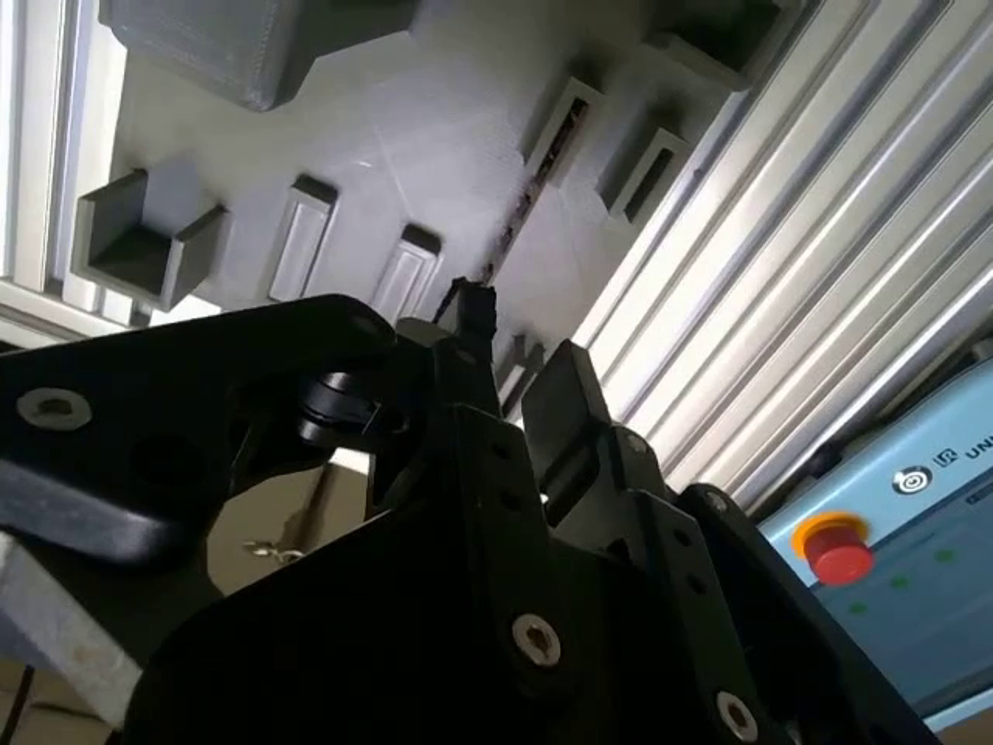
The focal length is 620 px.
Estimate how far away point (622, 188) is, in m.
0.227
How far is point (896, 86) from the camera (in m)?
0.231
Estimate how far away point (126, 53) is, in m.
0.229
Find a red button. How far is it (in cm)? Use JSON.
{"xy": [835, 551], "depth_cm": 29.5}
